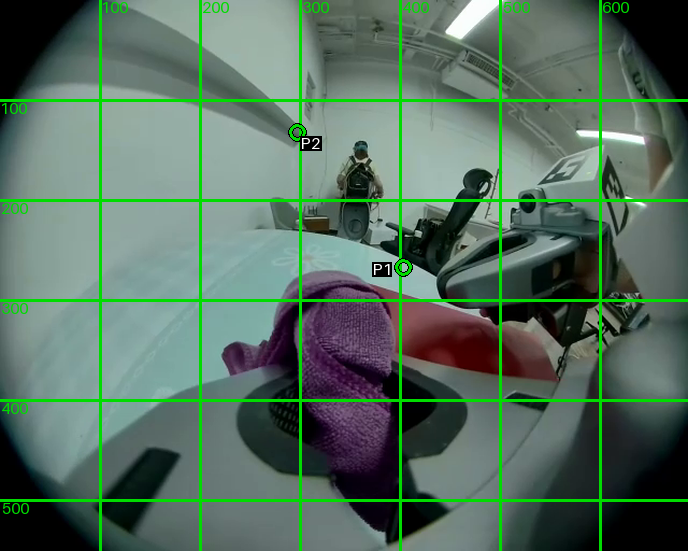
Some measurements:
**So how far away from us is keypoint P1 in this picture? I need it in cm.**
36.9 centimeters

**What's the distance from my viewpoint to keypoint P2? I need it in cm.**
139.2 centimeters

